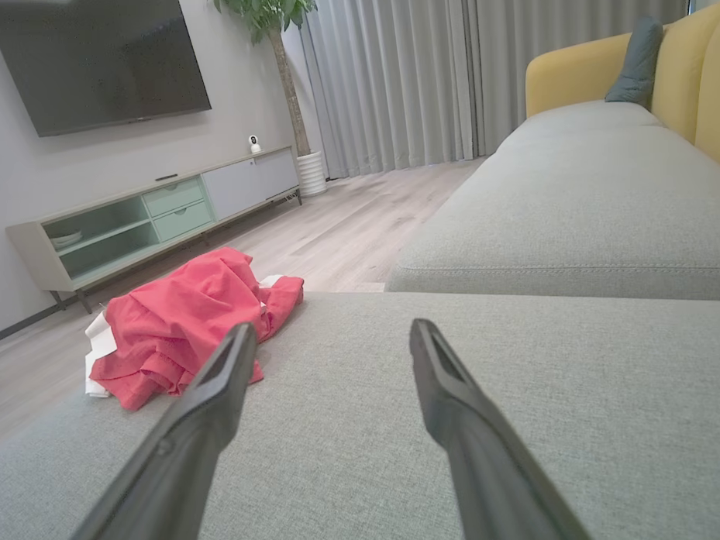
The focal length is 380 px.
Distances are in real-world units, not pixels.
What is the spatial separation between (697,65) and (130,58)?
2.73m

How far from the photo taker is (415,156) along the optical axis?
3.88 m

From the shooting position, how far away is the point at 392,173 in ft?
12.45

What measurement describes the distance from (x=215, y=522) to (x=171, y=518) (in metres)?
0.20

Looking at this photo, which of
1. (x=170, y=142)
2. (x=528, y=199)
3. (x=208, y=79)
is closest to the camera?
(x=528, y=199)

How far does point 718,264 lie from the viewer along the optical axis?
0.47 m

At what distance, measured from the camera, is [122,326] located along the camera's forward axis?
1.199 ft

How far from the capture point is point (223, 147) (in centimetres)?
305.8

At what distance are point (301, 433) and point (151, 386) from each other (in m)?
0.18

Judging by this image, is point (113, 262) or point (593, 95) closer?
point (113, 262)

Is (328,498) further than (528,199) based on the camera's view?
No

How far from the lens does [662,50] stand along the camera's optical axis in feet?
5.68

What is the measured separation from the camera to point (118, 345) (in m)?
0.37

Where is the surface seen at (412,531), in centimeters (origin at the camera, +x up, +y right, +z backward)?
(-13.3, 2.7, -18.6)

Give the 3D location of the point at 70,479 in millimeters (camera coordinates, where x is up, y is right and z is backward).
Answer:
(-170, -234, -272)

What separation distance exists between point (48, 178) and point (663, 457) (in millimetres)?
2630

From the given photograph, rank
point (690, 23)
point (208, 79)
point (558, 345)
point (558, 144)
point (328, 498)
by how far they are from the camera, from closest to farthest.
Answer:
point (328, 498), point (558, 345), point (558, 144), point (690, 23), point (208, 79)

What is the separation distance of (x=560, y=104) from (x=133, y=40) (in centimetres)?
262.5

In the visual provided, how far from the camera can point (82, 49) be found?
6.744ft

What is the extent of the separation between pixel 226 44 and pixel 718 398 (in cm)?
365.6

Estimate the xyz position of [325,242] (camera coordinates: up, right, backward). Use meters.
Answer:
(0.152, -0.196, -2.116)

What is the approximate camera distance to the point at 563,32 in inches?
120.08
